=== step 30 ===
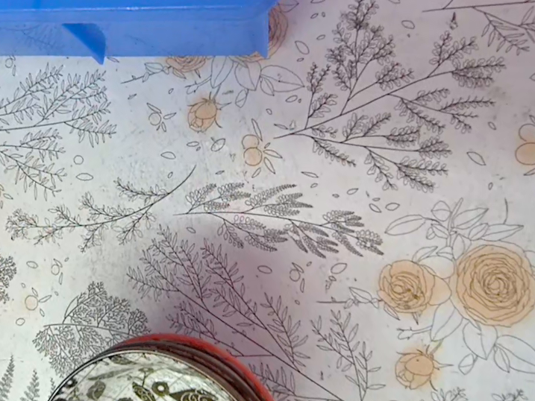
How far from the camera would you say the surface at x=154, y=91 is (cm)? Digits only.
30.4
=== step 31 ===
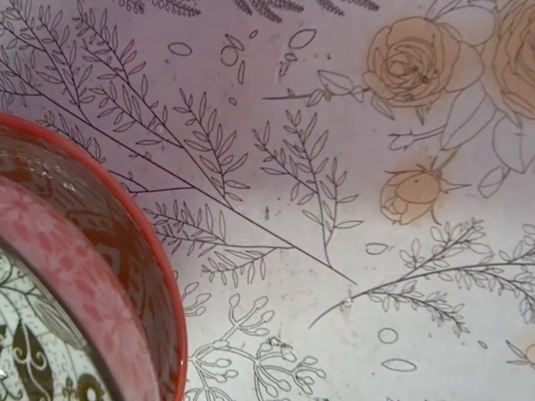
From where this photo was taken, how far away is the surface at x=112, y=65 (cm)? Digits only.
16.6
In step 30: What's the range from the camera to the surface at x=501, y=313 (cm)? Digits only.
29.2
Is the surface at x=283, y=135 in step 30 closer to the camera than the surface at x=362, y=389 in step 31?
No
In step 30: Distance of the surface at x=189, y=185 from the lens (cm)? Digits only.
30.0
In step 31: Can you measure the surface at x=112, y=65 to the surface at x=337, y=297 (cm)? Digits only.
11.0
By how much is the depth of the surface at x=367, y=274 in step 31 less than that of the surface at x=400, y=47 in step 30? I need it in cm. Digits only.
11.5
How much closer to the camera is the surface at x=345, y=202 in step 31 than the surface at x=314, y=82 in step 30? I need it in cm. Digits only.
12.0
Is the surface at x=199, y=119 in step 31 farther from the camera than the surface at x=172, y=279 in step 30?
No
